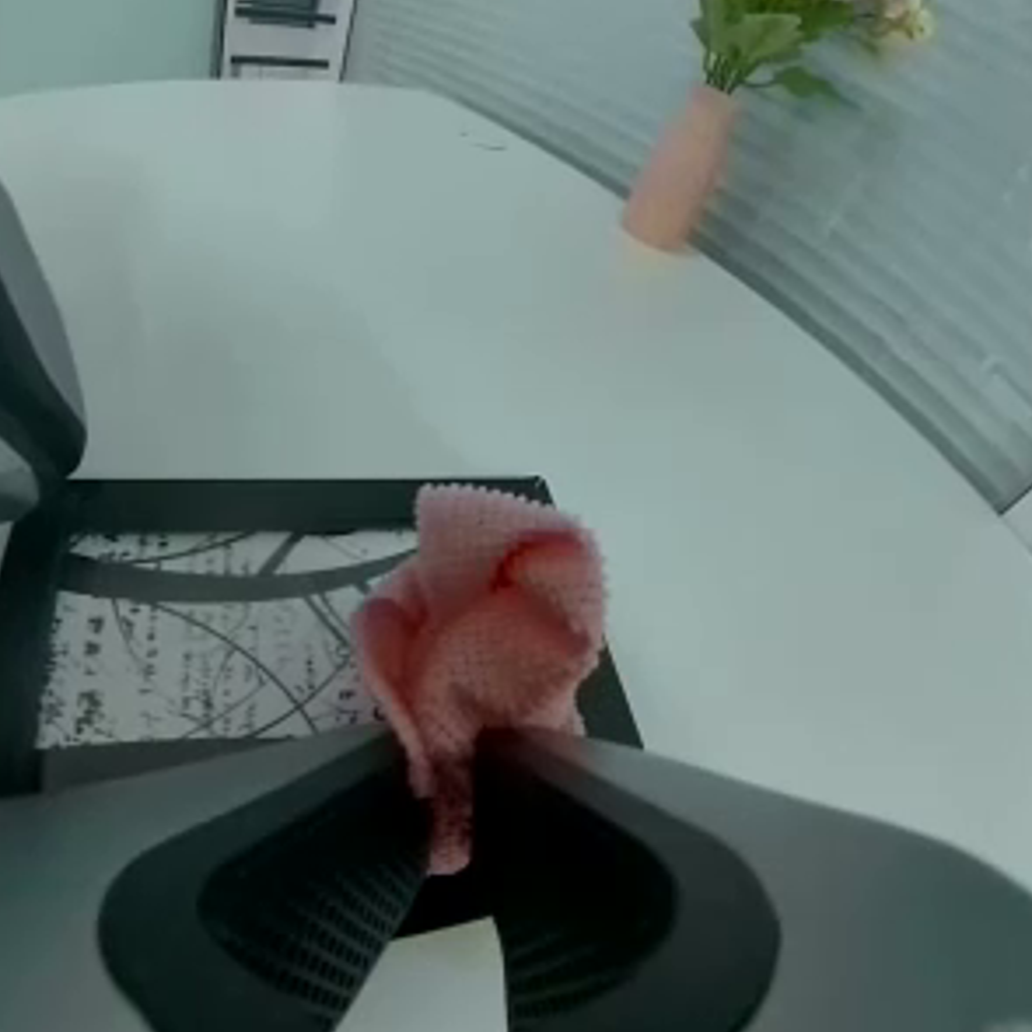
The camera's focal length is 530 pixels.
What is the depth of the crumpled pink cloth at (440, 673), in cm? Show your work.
Actual span ≈ 4.9 cm
Edges: (355, 649), (577, 713)
Span in pixels = √((577 − 355)² + (713 − 649)²) = 231 px
Depth = focal length × actual span / span in pixels = 530 × 4.9 / 231 = 11.2 cm
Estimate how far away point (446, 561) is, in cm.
11.2
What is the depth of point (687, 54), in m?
0.382
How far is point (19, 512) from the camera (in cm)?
10.2
